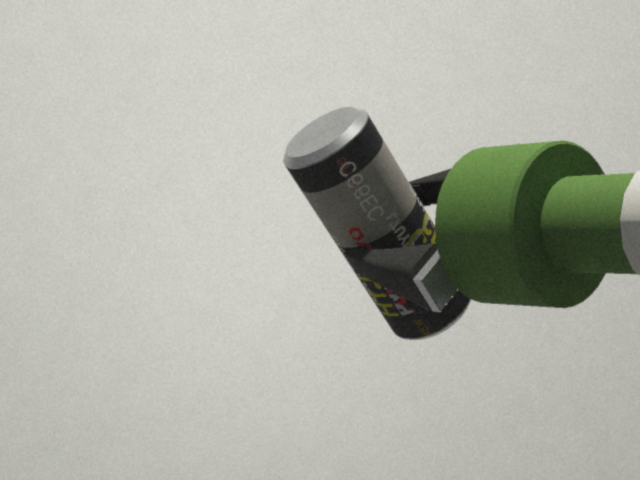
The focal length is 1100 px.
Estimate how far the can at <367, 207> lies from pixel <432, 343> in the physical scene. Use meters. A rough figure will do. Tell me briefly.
I get 1.1 m.
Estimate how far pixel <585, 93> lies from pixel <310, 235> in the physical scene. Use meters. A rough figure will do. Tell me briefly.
I get 0.6 m.
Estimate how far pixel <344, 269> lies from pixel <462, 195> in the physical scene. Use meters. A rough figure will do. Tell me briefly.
I get 1.2 m.
